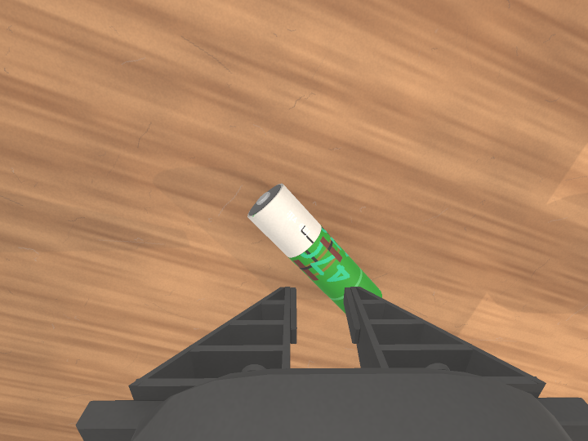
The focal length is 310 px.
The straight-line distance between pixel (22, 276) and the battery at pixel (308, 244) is 12 centimetres.
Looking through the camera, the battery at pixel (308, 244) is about 11 centimetres away.
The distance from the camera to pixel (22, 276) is 13 centimetres.
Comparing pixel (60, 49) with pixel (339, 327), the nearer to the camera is pixel (60, 49).
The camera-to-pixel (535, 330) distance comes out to 16 centimetres.
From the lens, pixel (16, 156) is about 11 centimetres away.
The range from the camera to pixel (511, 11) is 11 centimetres.
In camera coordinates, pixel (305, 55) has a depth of 11 centimetres.
